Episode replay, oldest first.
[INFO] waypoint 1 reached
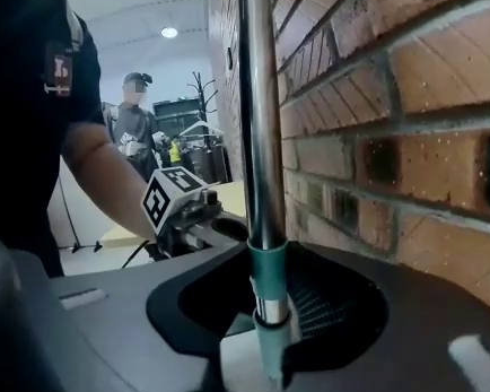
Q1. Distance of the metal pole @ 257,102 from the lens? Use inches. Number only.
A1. 3.1

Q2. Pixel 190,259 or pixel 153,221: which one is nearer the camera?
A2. pixel 190,259

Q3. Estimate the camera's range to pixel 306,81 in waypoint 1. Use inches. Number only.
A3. 6.9

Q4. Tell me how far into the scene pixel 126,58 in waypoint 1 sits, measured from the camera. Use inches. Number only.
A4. 126.2

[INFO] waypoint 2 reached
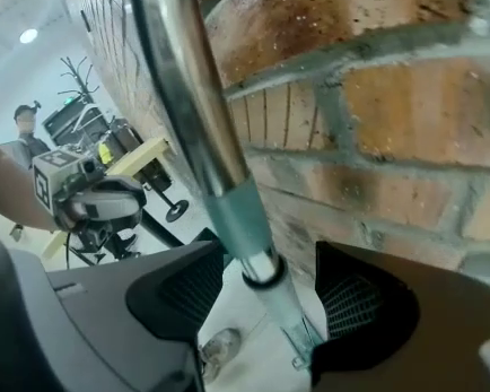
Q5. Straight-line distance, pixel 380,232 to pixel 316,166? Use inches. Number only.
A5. 3.1

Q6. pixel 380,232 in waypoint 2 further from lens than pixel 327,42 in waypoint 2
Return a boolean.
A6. True

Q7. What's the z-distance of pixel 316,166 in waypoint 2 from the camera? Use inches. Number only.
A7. 4.5

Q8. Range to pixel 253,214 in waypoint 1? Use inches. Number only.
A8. 3.9

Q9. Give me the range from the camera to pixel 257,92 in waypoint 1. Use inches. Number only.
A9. 3.0

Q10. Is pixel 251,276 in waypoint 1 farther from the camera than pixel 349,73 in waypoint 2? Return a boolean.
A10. True

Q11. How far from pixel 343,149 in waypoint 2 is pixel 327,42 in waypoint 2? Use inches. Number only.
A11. 2.3

